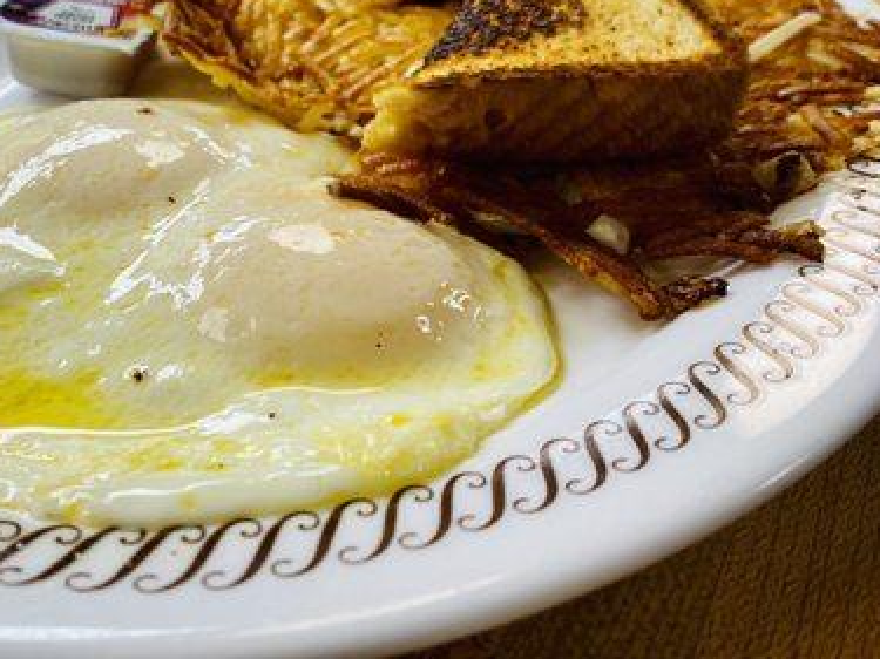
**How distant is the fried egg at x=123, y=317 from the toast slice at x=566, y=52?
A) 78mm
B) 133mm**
B) 133mm

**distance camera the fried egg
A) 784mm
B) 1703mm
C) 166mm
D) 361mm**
D) 361mm

